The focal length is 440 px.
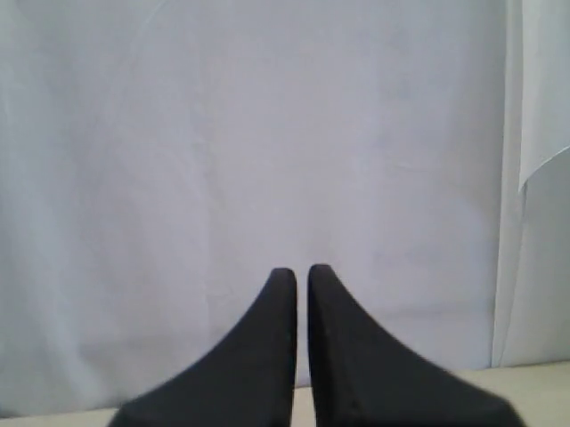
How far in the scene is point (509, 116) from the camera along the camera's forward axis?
65.9 cm

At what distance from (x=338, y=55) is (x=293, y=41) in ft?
0.232

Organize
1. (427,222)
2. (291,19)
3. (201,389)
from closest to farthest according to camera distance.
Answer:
(201,389) → (291,19) → (427,222)

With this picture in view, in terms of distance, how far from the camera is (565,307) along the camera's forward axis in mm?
714

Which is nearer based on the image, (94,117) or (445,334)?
(94,117)

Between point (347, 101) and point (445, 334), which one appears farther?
point (445, 334)

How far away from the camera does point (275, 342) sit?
0.251 ft

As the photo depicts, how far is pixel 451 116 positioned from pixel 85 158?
0.567 m

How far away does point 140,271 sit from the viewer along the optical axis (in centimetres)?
71.7

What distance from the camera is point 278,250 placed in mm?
709

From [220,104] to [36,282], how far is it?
417 mm

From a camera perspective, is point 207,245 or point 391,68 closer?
point 391,68

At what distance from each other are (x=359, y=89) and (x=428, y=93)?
105mm

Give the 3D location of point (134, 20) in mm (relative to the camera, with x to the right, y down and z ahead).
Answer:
(-219, -258, 647)

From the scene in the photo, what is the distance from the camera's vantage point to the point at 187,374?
0.220 ft

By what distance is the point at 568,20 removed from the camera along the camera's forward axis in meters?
0.580

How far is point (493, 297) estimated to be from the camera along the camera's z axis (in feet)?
2.362

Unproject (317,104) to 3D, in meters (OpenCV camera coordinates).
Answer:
(0.051, -0.140, 0.669)

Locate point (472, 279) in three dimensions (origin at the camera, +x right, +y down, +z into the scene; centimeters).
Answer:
(30.4, 13.5, 71.5)

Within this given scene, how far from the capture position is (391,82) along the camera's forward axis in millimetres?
663

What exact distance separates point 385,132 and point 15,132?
565 millimetres

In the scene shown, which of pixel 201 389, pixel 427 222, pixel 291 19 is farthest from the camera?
pixel 427 222

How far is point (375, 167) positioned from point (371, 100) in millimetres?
102
